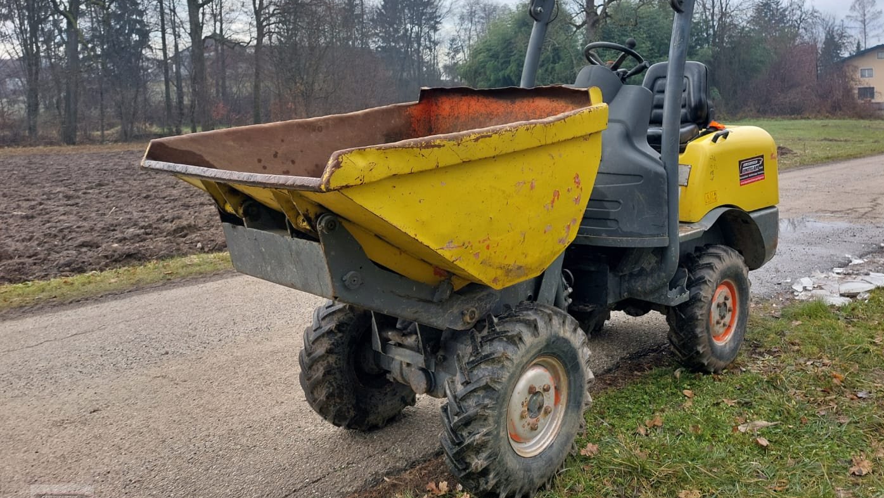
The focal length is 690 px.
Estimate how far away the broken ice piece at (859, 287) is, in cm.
566.8
